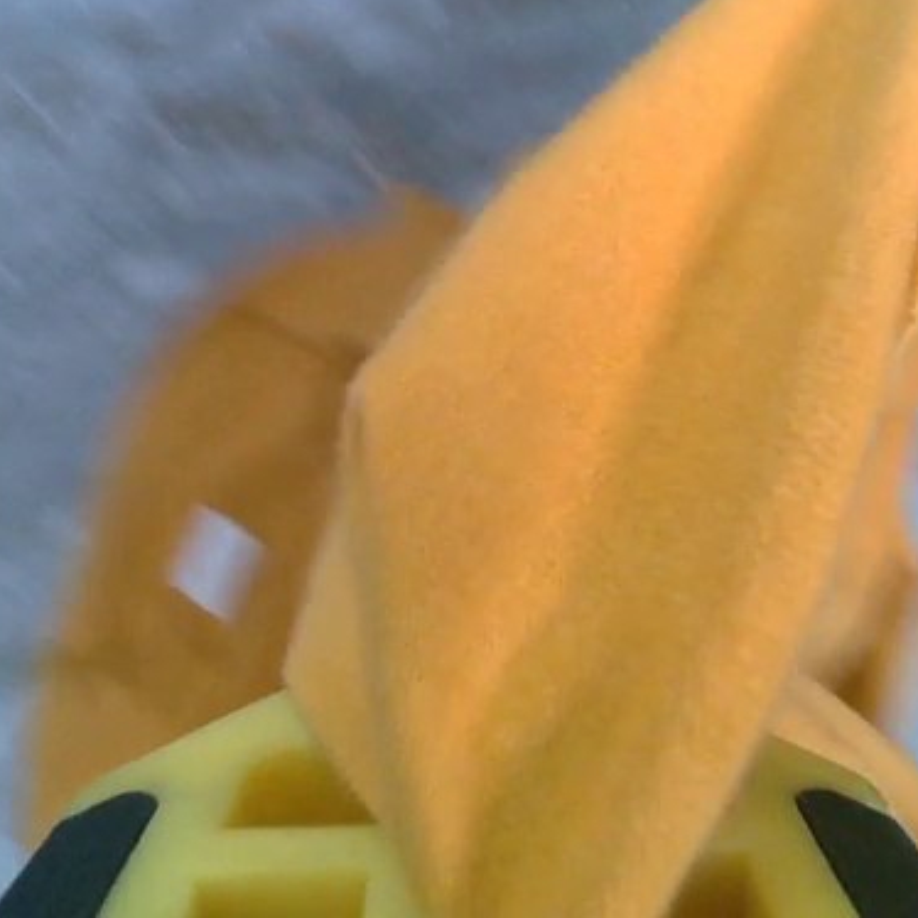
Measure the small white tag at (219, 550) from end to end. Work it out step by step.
Real span ≈ 3.4 cm
Edge pixels: (194, 603), (234, 521)
Apparent span = sqrt((234 - 194)^2 + (603 - 521)^2) = 91 px
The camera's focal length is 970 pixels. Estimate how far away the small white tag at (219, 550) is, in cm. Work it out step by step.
Depth = focal length * real span / apparent span = 970 * 3.4 / 91 = 36.2 cm
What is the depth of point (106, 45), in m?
0.482
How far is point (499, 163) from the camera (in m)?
0.440
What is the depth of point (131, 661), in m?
0.359
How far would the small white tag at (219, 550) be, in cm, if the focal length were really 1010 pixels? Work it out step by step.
Depth = focal length * real span / apparent span = 1010 * 3.4 / 91 = 37.7 cm
